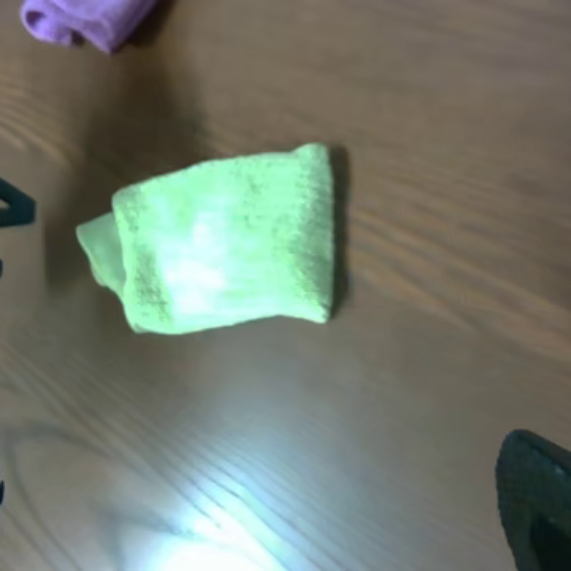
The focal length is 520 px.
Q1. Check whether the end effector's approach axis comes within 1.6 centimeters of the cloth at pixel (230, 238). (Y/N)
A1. N

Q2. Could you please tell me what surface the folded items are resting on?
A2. The folded items are resting on a brown wooden surface.

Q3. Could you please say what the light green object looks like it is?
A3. A folded cloth

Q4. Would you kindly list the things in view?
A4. A light green folded cloth, a purple folded cloth, a wooden surface and dark gripper parts at the edges are in view.

